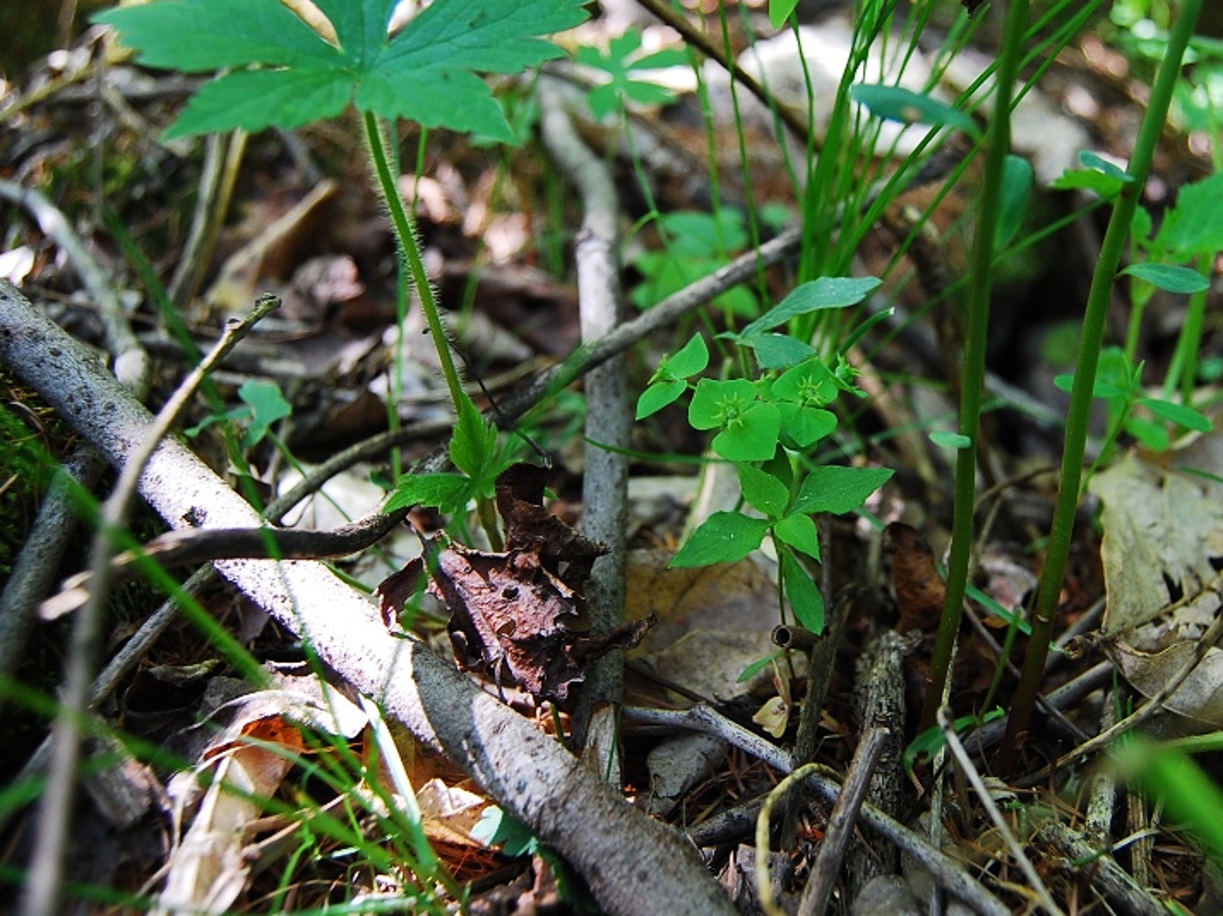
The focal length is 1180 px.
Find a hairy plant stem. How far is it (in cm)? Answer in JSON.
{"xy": [413, 261], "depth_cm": 24.6}
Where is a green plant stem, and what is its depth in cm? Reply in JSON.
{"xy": [977, 351], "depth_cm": 22.2}
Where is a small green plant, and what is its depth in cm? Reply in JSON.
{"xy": [374, 62], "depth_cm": 23.4}
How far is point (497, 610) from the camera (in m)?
0.260
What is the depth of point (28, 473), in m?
0.254
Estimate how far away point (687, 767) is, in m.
0.262
